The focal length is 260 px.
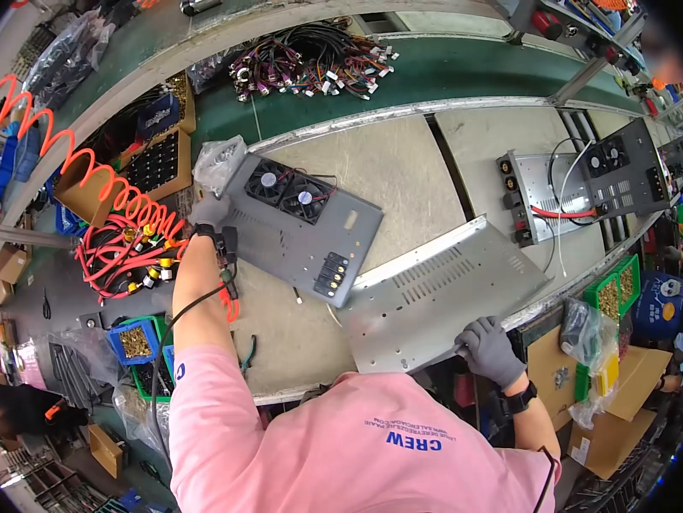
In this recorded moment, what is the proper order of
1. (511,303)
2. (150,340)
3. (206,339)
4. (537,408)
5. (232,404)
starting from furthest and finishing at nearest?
(150,340) → (511,303) → (537,408) → (206,339) → (232,404)

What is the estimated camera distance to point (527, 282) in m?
0.454

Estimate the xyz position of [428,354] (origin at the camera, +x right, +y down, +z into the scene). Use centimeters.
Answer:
(15.8, 17.6, 43.2)

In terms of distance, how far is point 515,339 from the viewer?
1.984 ft

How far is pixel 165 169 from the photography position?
56.6cm

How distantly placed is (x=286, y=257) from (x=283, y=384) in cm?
32.1

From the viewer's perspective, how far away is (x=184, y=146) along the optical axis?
1.981 ft

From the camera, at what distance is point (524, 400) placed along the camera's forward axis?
12.16 inches

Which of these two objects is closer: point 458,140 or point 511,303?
point 511,303

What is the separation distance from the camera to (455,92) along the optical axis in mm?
646

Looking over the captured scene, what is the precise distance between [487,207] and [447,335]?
1.249 ft

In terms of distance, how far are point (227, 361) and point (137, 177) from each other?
26.44 inches

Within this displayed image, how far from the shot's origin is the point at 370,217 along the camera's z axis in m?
0.605

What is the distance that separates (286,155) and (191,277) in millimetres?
422

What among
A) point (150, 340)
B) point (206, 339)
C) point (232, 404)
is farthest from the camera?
point (150, 340)

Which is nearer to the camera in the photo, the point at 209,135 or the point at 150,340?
the point at 150,340

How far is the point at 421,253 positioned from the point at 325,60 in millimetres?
577

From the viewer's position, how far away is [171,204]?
0.625 metres

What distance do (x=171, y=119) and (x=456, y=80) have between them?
877 mm

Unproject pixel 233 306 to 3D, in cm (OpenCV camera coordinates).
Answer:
(-25.8, 12.2, 58.6)

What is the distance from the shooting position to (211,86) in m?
0.628

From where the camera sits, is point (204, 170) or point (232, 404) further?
point (204, 170)

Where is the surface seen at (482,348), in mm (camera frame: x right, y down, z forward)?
(230, 148, 363)
